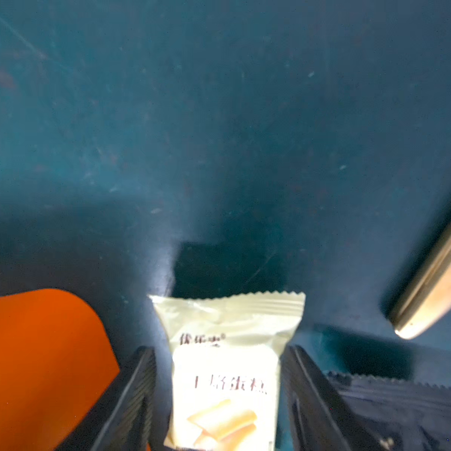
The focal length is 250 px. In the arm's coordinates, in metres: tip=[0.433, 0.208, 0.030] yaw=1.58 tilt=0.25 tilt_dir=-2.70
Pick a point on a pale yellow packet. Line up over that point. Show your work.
Pale yellow packet: pixel (224, 391)
Where the gripper would land: (221, 368)
Offset right in the picture ≈ 0.001 m
Offset up in the picture ≈ -0.009 m
Picture right, in the arm's axes = (cos(yaw), sin(yaw)) = (cos(1.58), sin(1.58)) = (-0.009, 1.000)
Picture up, in the arm's axes = (-sin(yaw), cos(yaw)) = (-1.000, -0.009)
Move = offset right × picture right + offset up × picture up = 0.001 × (-0.009, 1.000) + (-0.009) × (-1.000, -0.009) = (0.009, 0.001) m
Target = tip + move = (0.433, 0.208) + (0.009, 0.001) = (0.442, 0.209) m
Length of the move = √(0.009² + 0.001²) = 0.009 m
Lined up already (within 0.02 m)? 0.009 < 0.02, so yes
